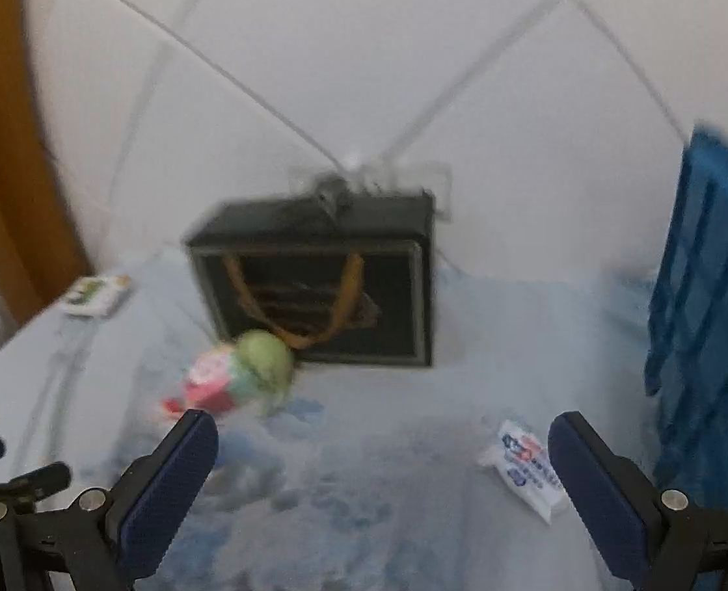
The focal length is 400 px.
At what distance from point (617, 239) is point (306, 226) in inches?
18.29

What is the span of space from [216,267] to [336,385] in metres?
0.195

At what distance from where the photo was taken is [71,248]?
76.8 cm

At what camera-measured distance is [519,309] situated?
0.538 meters

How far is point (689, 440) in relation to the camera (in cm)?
19.3

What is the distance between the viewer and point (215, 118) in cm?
57.6

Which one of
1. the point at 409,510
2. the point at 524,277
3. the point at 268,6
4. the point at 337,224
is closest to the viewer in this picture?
the point at 409,510

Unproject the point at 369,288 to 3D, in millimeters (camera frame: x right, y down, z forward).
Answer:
(6, -7, 410)

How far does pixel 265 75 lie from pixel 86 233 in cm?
62.3

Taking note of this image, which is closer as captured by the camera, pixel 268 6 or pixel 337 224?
pixel 337 224

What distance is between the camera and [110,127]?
0.622 metres

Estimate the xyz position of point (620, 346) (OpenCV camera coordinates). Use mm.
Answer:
(334, 67, 444)

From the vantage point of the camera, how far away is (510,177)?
1.718 feet

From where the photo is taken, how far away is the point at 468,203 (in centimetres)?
56.4

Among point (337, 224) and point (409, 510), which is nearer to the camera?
point (409, 510)

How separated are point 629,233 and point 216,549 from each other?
0.675 meters

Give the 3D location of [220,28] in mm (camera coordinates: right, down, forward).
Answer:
(-224, -404, 485)

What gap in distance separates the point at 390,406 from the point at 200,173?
0.507 metres

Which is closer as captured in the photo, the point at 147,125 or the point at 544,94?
the point at 544,94

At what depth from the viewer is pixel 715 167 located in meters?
0.186

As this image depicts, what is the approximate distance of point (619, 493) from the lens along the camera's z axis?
0.064 meters

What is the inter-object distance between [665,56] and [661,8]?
0.072 meters

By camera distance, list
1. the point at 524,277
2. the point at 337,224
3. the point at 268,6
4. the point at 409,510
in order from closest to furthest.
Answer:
the point at 409,510, the point at 337,224, the point at 268,6, the point at 524,277
